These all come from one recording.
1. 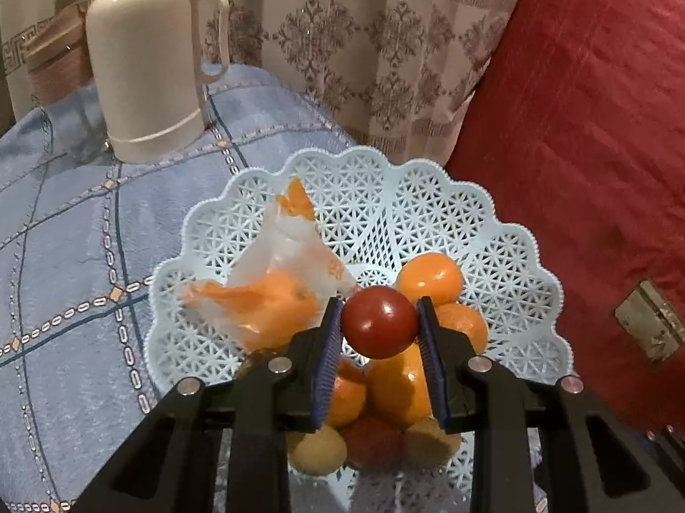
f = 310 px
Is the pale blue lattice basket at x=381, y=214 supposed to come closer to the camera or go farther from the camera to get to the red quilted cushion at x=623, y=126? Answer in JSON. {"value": "farther"}
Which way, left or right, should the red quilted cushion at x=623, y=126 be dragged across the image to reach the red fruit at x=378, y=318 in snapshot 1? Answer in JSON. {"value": "left"}
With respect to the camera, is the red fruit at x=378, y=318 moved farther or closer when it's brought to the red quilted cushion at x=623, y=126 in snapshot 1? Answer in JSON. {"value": "farther"}
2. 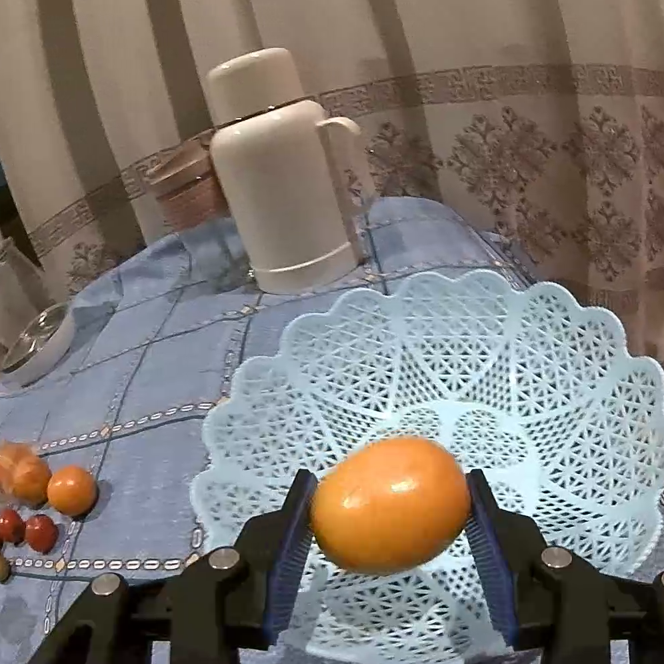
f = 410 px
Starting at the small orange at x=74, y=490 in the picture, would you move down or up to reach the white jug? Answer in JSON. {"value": "up"}
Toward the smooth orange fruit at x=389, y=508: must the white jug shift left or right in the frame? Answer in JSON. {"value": "right"}
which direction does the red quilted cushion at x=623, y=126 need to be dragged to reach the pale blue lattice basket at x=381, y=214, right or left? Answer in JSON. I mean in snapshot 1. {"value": "left"}
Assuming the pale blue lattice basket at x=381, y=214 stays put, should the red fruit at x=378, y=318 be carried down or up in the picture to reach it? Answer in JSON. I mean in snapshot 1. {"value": "up"}
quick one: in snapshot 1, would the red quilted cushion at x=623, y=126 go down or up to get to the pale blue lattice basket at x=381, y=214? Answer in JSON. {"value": "down"}
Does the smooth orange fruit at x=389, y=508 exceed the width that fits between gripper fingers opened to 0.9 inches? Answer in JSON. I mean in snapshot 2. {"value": true}
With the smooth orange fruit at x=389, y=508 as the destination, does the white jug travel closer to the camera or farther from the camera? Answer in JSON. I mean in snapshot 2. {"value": "closer"}
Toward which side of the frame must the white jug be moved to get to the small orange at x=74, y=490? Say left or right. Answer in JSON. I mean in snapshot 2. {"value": "left"}
